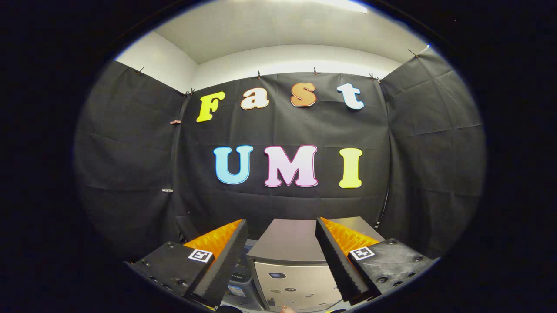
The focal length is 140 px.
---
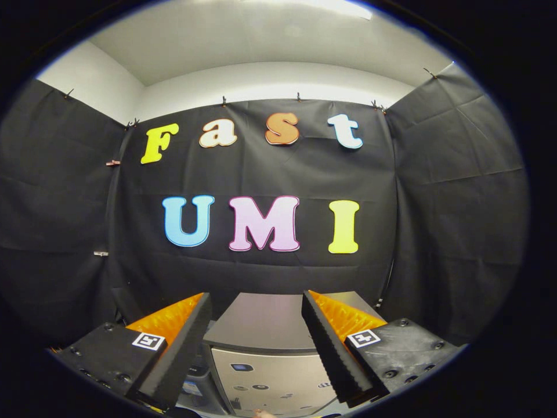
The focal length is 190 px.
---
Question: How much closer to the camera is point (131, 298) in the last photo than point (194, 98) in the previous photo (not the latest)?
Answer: 29.1 centimetres

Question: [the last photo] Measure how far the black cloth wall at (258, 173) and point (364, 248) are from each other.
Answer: around 73.1 centimetres

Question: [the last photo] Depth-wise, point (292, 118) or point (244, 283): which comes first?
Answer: point (244, 283)

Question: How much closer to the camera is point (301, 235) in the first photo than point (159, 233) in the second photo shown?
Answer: 50.3 centimetres

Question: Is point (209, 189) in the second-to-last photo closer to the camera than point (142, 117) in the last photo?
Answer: yes

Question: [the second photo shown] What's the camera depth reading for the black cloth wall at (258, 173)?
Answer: around 99.5 centimetres

